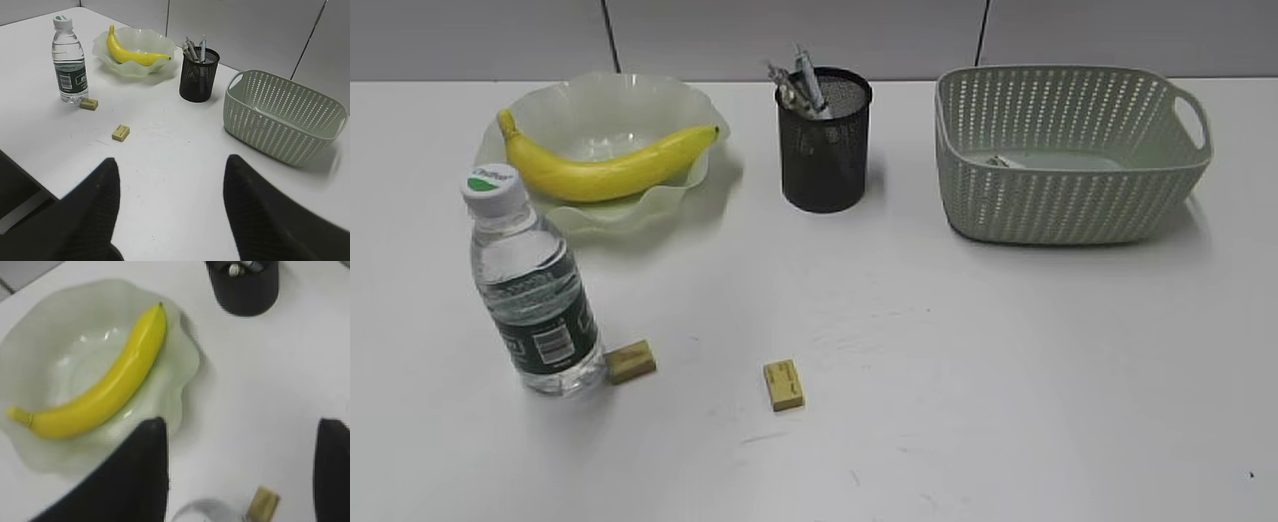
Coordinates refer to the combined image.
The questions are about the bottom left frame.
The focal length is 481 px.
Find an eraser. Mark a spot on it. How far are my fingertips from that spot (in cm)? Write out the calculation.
Where the fingertips would meet: pixel (241, 466), depth ≈ 12.0 cm
Eraser: pixel (261, 503), depth ≈ 46.1 cm
Forward = object depth − fingertip depth = 46.1 − 12.0 = 34.1 cm
Right of the fingertips ≈ 2.6 cm
Down from the fingertips ≈ 13.6 cm
Total distance = √(forward² + right² + down²) = √(34.1² + 2.6² + 13.6²) = 36.8 cm
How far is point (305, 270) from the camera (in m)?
0.574
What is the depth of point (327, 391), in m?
0.513
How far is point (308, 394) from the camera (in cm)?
51.3
